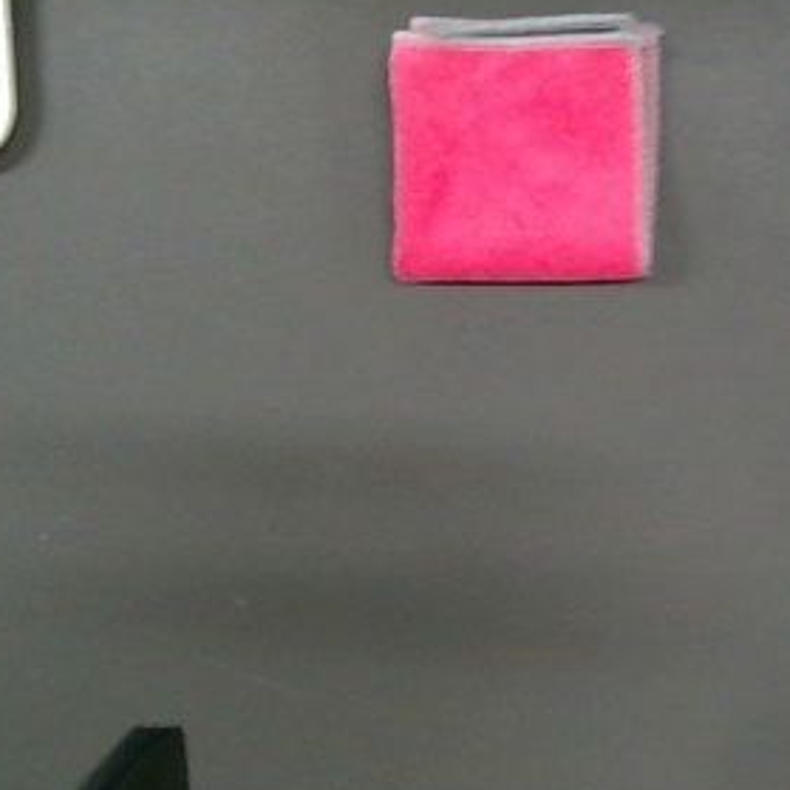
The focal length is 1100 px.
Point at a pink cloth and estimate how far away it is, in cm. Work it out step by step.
Location: (525, 117)
Endpoints: (395, 150), (655, 150)
Span in pixels = 655 − 395 = 260 px
Physical span ≈ 12.0 cm
Distance from the camera = focal length × physical span ÷ span in pixels = 1100 × 12.0 ÷ 260 = 50.8 cm
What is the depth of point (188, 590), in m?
0.577
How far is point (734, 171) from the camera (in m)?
0.515
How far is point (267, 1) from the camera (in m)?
0.523
